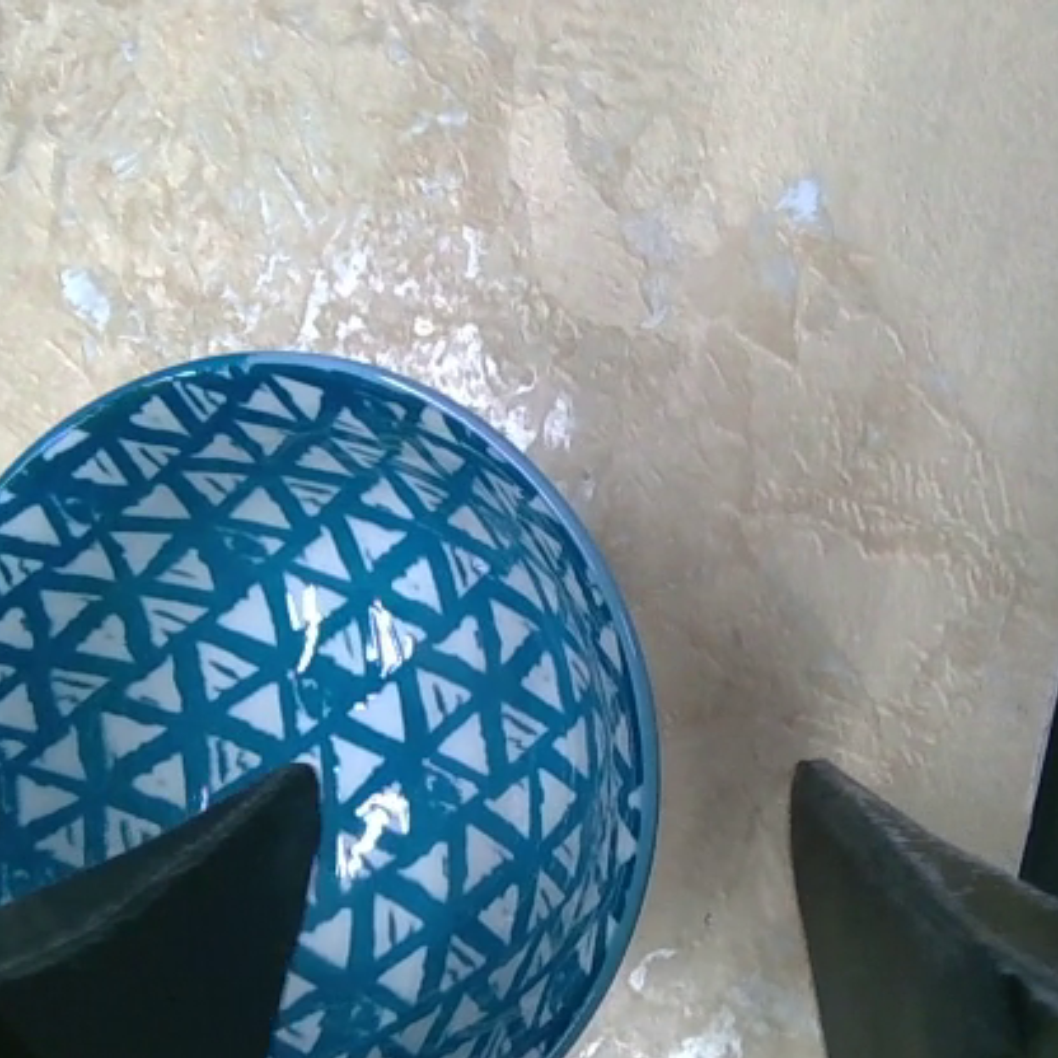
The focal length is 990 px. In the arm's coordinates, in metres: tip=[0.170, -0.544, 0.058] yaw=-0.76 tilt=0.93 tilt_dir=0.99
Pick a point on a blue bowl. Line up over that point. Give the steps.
Blue bowl: pixel (270, 558)
Going straight down, the gripper lands at: (575, 778)
Offset right in the picture ~ -0.057 m
Offset up in the picture ~ 0.038 m
Picture right, in the arm's axes = (cos(yaw), sin(yaw)) = (cos(-0.76), sin(-0.76)) = (0.725, -0.689)
Picture up, in the arm's axes = (-sin(yaw), cos(yaw)) = (0.689, 0.725)
Move = offset right * picture right + offset up * picture up = -0.057 * (0.725, -0.689) + 0.038 * (0.689, 0.725) = (-0.015, 0.067) m
New position = tip + move = (0.170, -0.544) + (-0.015, 0.067) = (0.155, -0.477) m
Length of the move = sqrt((-0.015)**2 + 0.067**2) = 0.069 m
Lined up already (within 0.02 m)? 0.069 >= 0.02, so no
